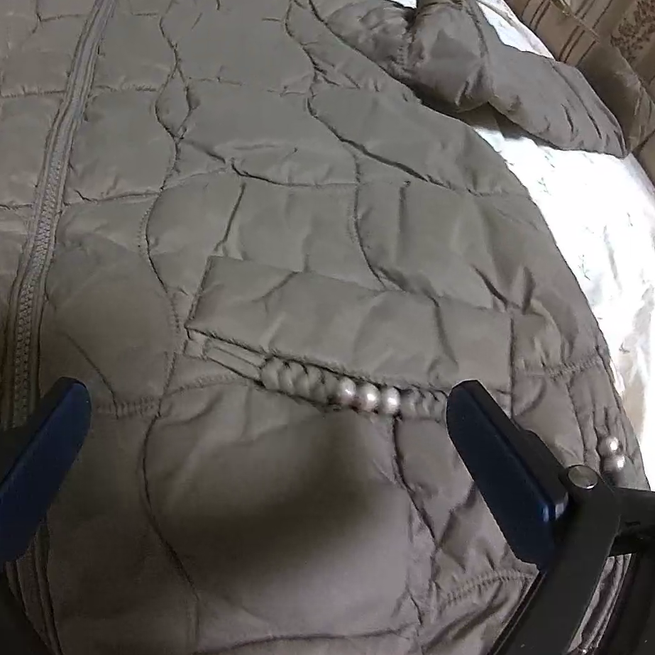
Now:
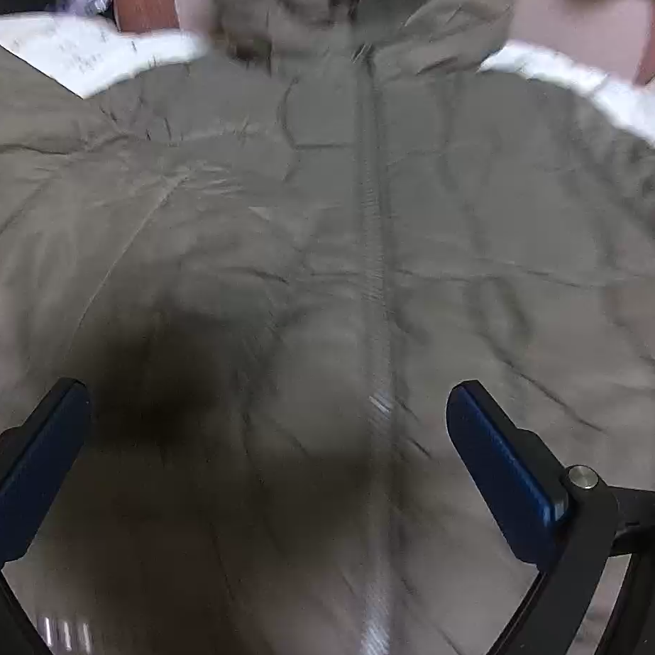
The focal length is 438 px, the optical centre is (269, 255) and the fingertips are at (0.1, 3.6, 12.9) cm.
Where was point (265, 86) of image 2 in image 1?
out of view
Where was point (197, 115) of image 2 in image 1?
out of view
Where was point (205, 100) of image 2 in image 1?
out of view
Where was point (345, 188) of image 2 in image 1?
[70, 39]
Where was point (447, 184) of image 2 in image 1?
[162, 32]
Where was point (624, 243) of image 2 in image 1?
[336, 65]
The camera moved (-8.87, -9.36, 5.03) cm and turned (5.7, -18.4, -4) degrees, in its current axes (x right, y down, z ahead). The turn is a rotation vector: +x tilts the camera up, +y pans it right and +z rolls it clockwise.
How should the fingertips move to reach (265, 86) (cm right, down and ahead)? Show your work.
In image 1: out of view, so can't triangulate
Depth by eye ≈ 32.8 cm
Right of the camera ≈ -0.4 cm
Down from the camera ≈ -13.4 cm
From the fingertips = (right, down, depth) - fingertips = (-0.4, -13.4, 32.8) - (0.1, 3.6, 12.9) = (-0.5, -17.0, 19.9) cm
Is that point where the fingertips would close? no
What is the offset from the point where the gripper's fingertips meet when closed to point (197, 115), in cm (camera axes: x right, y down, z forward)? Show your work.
In image 1: out of view, so can't triangulate
Depth by eye ≈ 30.9 cm
Right of the camera ≈ -5.3 cm
Down from the camera ≈ -10.4 cm
From the fingertips = (right, down, depth) - fingertips = (-5.3, -10.4, 30.9) - (0.1, 3.6, 12.9) = (-5.4, -14.0, 18.0) cm
Is that point where the fingertips would close? no
